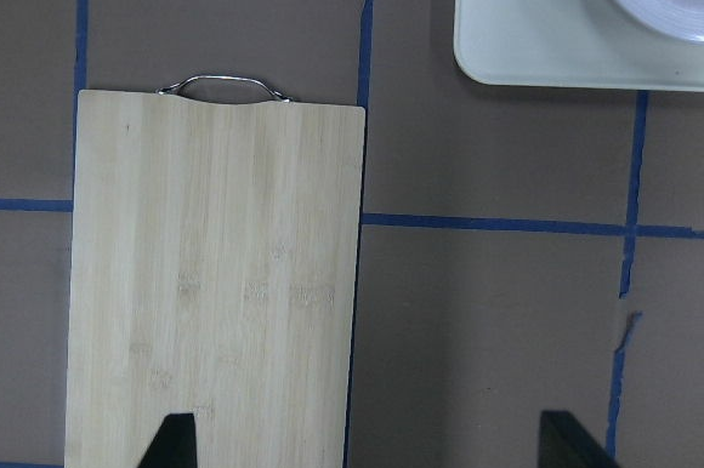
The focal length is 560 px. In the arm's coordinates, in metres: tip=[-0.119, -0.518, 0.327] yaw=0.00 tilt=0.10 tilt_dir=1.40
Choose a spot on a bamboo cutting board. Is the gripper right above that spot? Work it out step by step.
Bamboo cutting board: at (216, 211)
Going straight down, the gripper lands at: (330, 285)
Gap right in the picture: about -0.097 m
Gap up in the picture: about 0.065 m
Picture right, in the arm's axes = (cos(yaw), sin(yaw)) = (cos(0.00), sin(0.00)) = (1.000, 0.000)
Picture up, in the arm's axes = (-sin(yaw), cos(yaw)) = (0.000, 1.000)
Move = gap right * picture right + gap up * picture up = -0.097 * (1.000, 0.000) + 0.065 * (0.000, 1.000) = (-0.097, 0.065) m
Target = tip + move = (-0.119, -0.518) + (-0.097, 0.065) = (-0.216, -0.453) m
Length of the move = sqrt((-0.097)^2 + 0.065^2) = 0.117 m
Lined up (within 0.02 m)? 0.117 >= 0.02, so no
